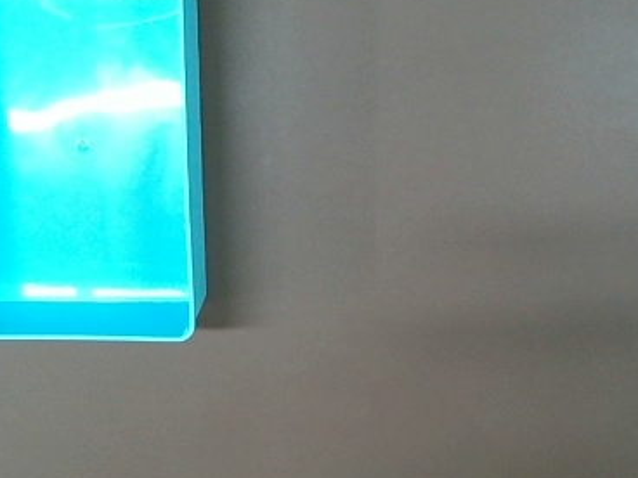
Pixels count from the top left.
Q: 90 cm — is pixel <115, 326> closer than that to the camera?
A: Yep.
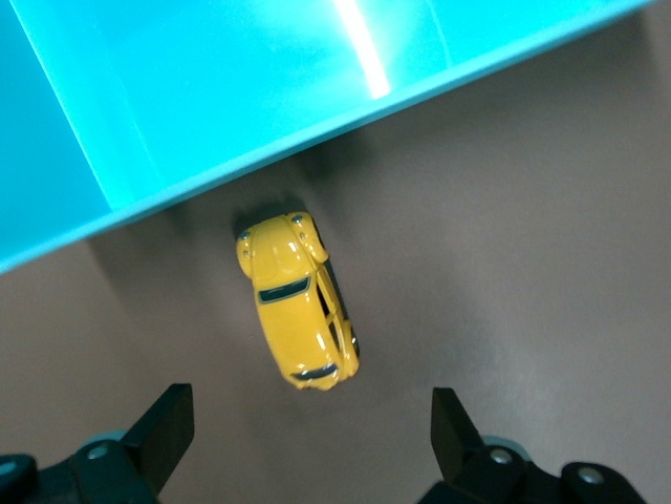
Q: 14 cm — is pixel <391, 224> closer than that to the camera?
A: Nope.
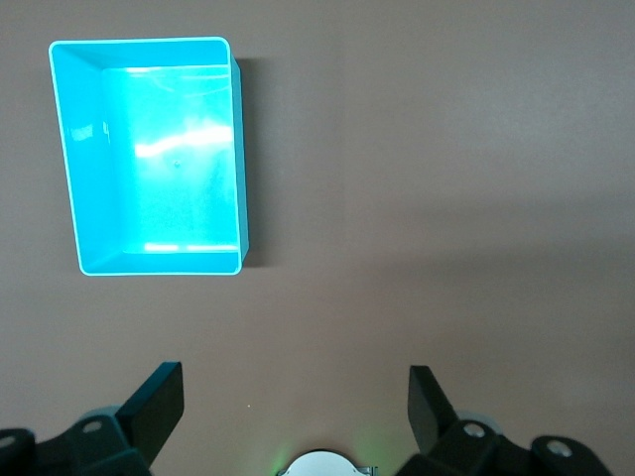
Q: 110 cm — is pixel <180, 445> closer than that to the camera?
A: Yep.
